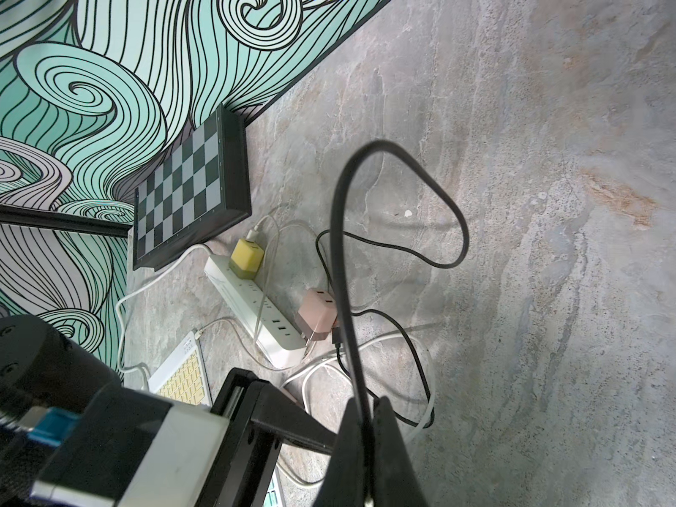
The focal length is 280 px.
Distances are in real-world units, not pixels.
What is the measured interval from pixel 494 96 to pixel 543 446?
28.1 centimetres

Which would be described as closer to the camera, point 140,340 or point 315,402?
point 315,402

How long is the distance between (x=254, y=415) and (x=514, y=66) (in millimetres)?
334

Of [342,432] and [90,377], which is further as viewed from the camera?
[90,377]

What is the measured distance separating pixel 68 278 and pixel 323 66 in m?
0.785

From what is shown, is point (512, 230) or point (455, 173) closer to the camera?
point (512, 230)

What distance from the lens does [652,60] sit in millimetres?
186

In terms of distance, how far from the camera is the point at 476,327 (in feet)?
0.807

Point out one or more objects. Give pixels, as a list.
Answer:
- cable [339,228]

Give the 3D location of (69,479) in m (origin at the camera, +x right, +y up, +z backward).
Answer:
(-0.084, -0.066, -0.099)

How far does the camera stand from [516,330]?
226 millimetres

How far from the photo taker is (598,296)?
196mm

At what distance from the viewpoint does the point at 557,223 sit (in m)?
0.214

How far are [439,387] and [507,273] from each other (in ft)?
0.383

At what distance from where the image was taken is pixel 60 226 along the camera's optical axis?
29.94 inches

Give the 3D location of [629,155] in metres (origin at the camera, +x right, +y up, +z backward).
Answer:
(0.215, 0.068, -0.190)

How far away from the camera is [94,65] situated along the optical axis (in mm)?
433

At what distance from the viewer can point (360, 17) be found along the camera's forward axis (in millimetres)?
392
